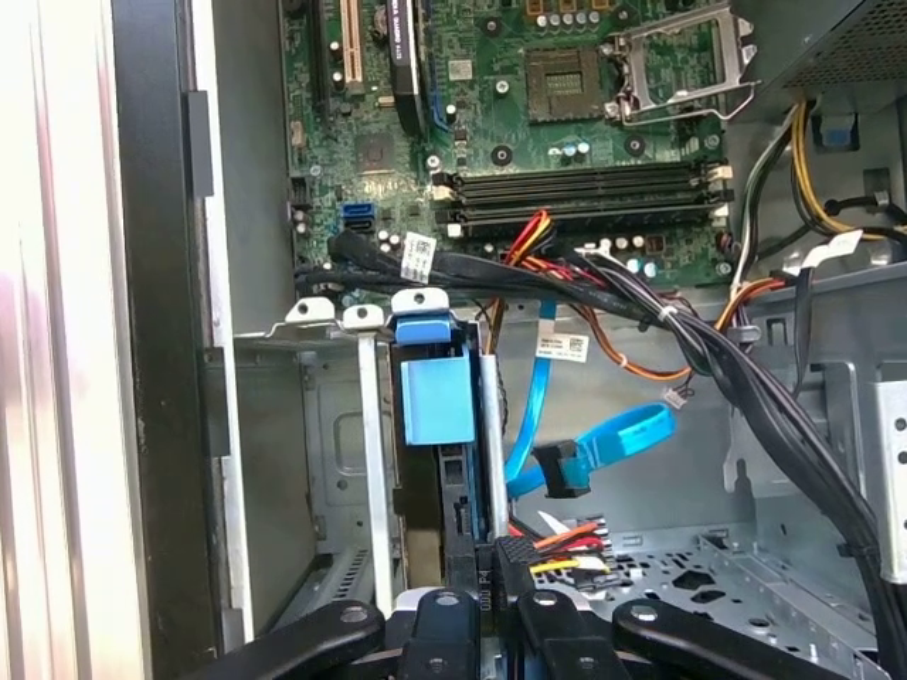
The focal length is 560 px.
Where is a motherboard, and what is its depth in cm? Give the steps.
Pixel: (445, 119)
Edge pixels: (288, 143), (723, 143)
Size in pixels = 723 - 288 = 435 px
Real size ≈ 24.4 cm
Depth = focal length · real size / size in pixels = 560 · 24.4 / 435 = 31.4 cm
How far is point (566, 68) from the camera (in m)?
0.32
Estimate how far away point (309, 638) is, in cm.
9.7
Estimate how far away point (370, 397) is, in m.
0.18
